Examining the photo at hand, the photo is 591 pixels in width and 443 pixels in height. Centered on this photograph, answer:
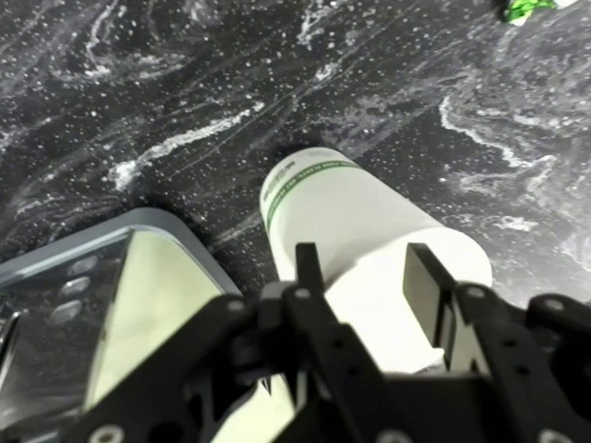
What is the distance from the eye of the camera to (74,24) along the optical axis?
0.21 meters

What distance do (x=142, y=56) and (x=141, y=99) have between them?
2.2cm

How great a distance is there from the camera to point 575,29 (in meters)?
0.24

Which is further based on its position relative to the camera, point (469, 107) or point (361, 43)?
point (469, 107)

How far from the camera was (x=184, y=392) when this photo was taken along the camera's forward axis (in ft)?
0.29

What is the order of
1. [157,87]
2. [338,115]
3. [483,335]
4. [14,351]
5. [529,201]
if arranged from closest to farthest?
1. [483,335]
2. [14,351]
3. [157,87]
4. [338,115]
5. [529,201]

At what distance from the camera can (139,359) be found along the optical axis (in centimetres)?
18.4

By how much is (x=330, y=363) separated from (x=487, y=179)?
0.780ft

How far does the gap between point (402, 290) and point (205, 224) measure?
147 millimetres

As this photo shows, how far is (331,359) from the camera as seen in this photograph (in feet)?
0.30

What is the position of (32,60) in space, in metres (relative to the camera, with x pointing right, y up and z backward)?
(-0.129, 0.079, -0.218)

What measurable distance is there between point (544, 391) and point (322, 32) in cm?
19.5

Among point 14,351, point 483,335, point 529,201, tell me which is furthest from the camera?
point 529,201

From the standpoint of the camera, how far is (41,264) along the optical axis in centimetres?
25.2

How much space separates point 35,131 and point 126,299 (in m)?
0.11

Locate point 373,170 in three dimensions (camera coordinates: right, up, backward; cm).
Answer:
(4.7, 3.1, -27.6)

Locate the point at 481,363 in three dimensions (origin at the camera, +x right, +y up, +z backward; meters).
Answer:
(0.039, -0.030, -0.098)

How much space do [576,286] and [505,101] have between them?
0.18 metres

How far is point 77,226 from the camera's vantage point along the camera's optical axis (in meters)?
0.27

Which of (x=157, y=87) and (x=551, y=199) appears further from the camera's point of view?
(x=551, y=199)

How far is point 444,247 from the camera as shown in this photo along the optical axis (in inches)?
6.68

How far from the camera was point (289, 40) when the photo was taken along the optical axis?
8.99 inches

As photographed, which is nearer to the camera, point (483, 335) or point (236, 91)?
point (483, 335)
